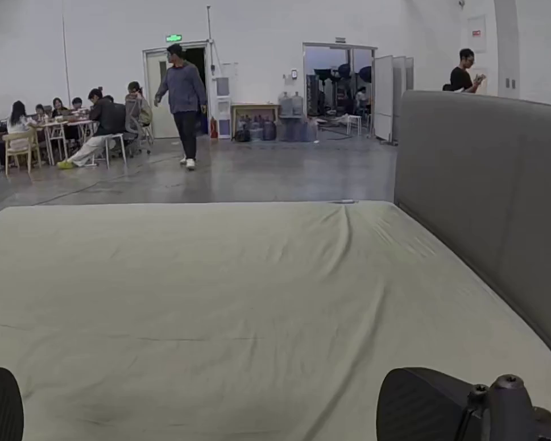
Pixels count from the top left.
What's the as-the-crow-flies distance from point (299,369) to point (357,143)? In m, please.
Approximately 6.4 m

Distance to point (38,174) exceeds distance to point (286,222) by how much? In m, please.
Approximately 2.8 m

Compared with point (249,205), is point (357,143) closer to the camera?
Nope

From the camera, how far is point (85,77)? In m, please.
Approximately 5.9 m

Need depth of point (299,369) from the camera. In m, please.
Approximately 0.6 m

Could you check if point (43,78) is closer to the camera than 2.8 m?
Nope

